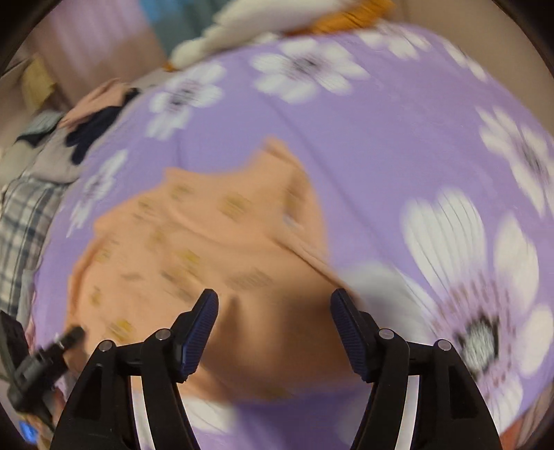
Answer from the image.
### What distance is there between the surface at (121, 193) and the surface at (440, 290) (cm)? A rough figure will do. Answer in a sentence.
The straight-line distance between the surface at (121, 193) and the surface at (440, 290) is 46 cm.

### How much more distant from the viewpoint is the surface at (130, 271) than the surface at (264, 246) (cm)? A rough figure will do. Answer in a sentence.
Relative to the camera, the surface at (130, 271) is deeper than the surface at (264, 246) by 3 cm.

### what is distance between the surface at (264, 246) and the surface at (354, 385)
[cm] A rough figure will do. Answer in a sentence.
In the real scene, the surface at (264, 246) and the surface at (354, 385) are separated by 12 cm, point to point.

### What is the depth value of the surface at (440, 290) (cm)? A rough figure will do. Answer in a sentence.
The estimated depth of the surface at (440, 290) from the camera is 12 cm.

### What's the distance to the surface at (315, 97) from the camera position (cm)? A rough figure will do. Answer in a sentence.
Judging by eye, the surface at (315, 97) is 28 cm from the camera.

